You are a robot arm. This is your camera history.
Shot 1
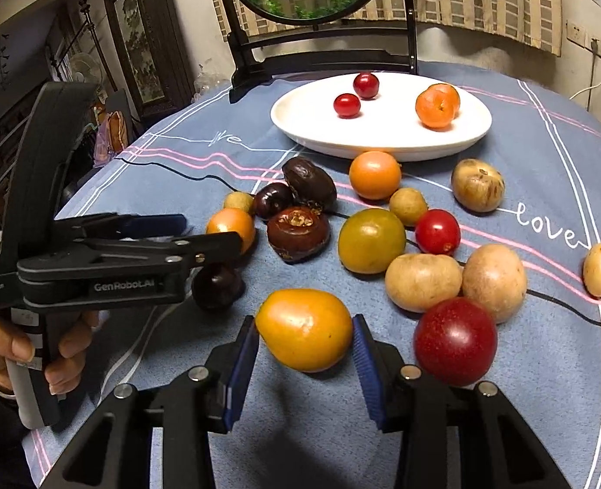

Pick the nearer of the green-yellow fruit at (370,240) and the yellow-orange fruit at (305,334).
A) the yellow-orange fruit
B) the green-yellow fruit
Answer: A
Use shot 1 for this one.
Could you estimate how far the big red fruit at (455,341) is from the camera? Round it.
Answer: 4 inches
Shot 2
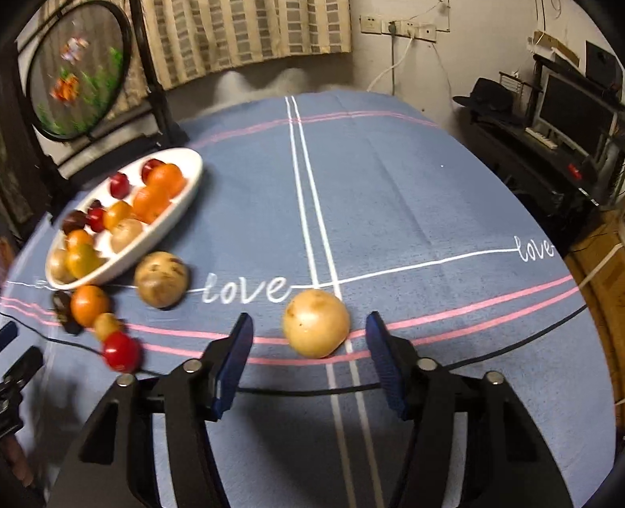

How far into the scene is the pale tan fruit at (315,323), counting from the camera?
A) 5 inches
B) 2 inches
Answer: A
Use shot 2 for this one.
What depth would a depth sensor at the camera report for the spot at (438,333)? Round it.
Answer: 5 inches
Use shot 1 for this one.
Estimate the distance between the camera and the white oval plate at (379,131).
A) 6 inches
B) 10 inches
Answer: B
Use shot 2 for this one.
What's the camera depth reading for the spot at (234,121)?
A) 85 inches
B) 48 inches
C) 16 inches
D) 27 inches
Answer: C
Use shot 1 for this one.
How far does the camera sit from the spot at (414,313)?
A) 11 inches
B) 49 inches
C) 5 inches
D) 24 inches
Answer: C
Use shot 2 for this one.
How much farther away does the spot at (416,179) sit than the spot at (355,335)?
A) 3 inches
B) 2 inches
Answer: A
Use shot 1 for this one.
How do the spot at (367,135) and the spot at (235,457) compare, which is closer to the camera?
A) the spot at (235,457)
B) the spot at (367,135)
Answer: A
